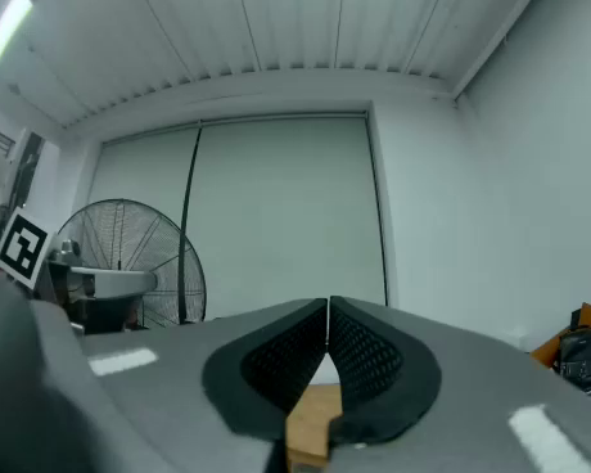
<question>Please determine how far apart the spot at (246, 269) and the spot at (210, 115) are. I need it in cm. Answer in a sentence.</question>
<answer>The direct distance between the spot at (246, 269) and the spot at (210, 115) works out to 156 cm.</answer>
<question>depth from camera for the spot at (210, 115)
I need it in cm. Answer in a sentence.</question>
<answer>In camera coordinates, the spot at (210, 115) has a depth of 170 cm.</answer>
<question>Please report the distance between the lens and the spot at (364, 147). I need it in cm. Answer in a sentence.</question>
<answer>The distance between the lens and the spot at (364, 147) is 157 cm.</answer>
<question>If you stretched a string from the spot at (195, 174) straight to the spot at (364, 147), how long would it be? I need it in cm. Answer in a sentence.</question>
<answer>The estimated distance from the spot at (364, 147) to the spot at (195, 174) is 163 cm.</answer>
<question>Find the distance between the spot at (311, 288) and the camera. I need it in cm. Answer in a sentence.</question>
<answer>The spot at (311, 288) is at a depth of 151 cm.</answer>
